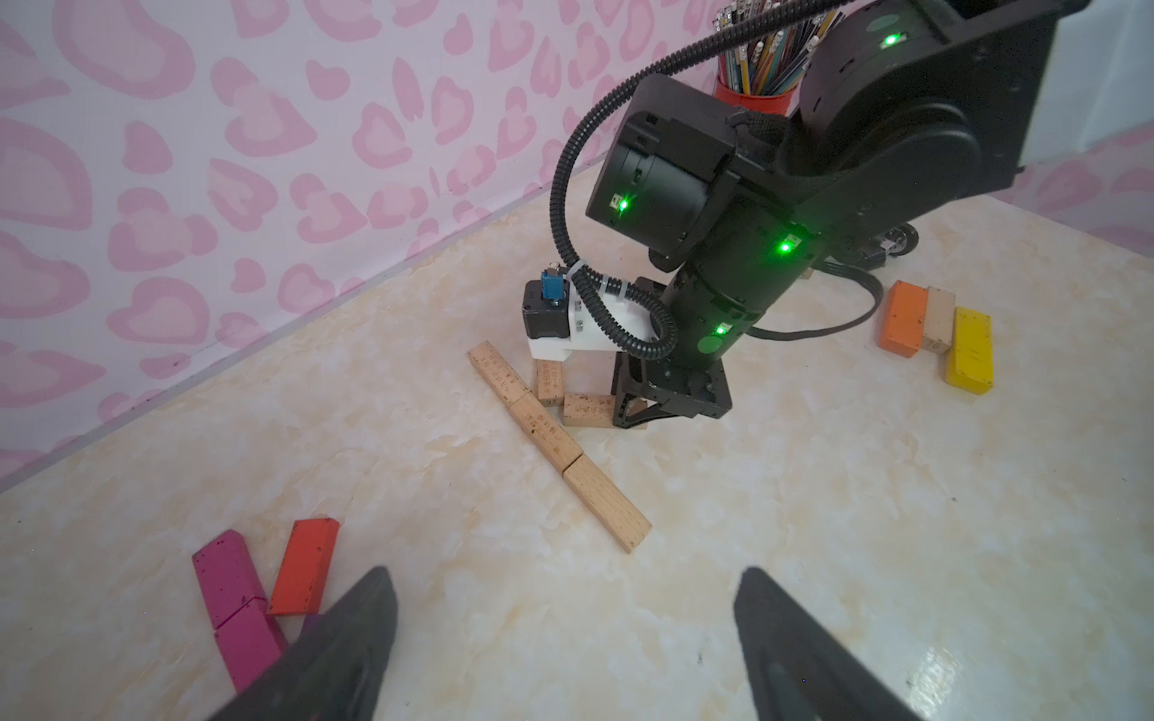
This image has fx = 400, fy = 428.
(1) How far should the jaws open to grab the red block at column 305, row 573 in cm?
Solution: roughly 3.3 centimetres
